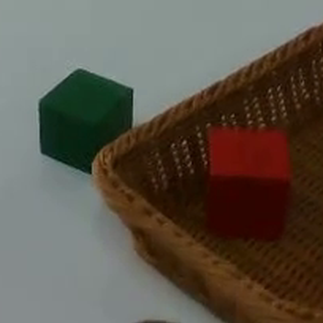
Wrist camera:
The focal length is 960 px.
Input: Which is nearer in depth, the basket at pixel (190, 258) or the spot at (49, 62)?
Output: The basket at pixel (190, 258).
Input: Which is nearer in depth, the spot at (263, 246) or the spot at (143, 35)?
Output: The spot at (263, 246).
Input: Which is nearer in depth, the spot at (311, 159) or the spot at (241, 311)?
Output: The spot at (241, 311).
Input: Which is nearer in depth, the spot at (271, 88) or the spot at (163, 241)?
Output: The spot at (163, 241).
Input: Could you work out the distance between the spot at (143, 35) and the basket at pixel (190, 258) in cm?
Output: 32.9 centimetres.
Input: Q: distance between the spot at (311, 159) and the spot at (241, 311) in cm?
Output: 17.8 centimetres.
